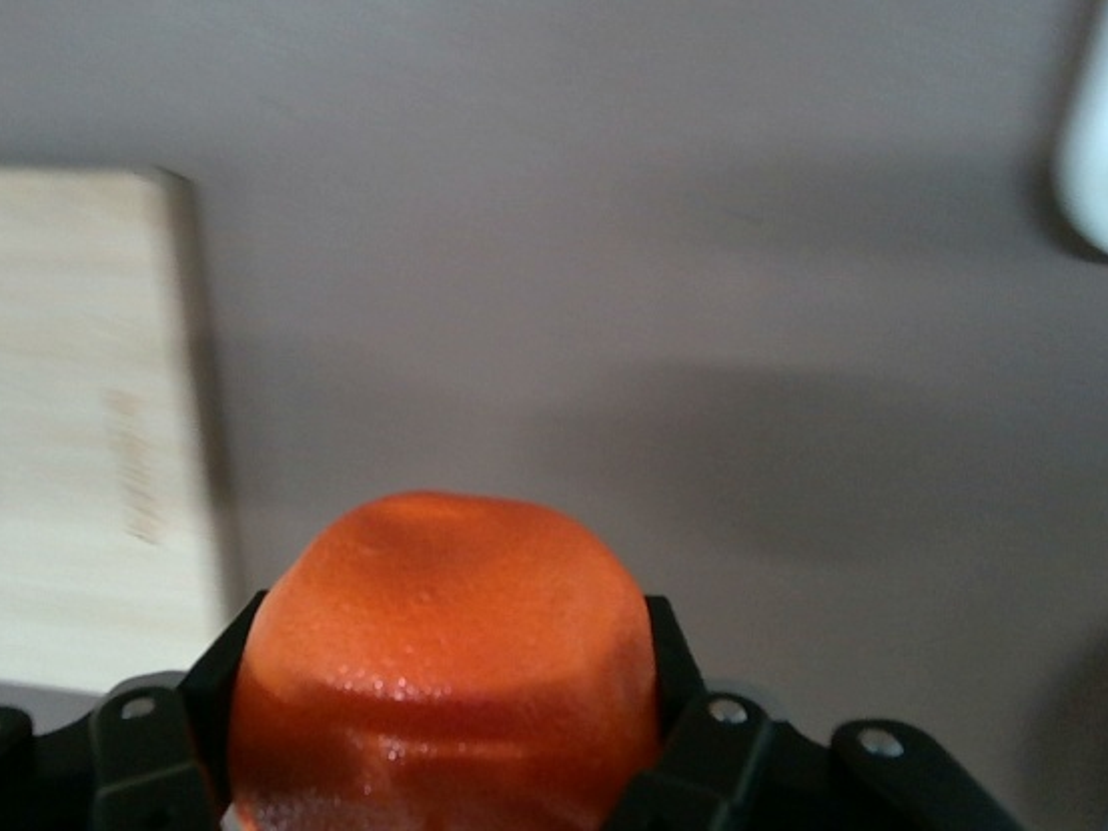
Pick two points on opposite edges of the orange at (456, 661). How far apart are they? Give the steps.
Real size ≈ 6.4 cm
Opposite edges: (243, 661), (652, 661)
Size in the image = 652 - 243 = 409 px
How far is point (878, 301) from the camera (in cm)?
26.6
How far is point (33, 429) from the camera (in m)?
0.315
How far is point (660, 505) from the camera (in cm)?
30.2
